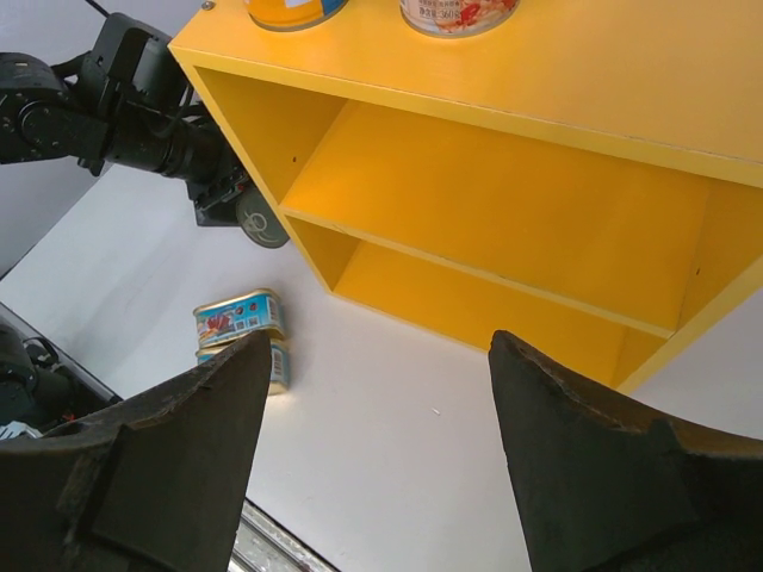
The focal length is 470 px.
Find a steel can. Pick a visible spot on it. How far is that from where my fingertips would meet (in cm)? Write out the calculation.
Where the fingertips would meet: at (379, 338), depth: about 14.9 cm
Steel can: at (454, 18), depth: about 22.5 cm
Ahead = object depth - fingertip depth = 22.5 - 14.9 = 7.6 cm
Right of the fingertips: about 3.6 cm
Down from the fingertips: about -14.7 cm
Straight-line distance = sqrt(ahead^2 + right^2 + down^2) = sqrt(7.6^2 + 3.6^2 + (-14.7)^2) = 16.9 cm
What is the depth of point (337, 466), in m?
0.488
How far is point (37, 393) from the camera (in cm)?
51.1
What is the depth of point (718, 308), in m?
0.256
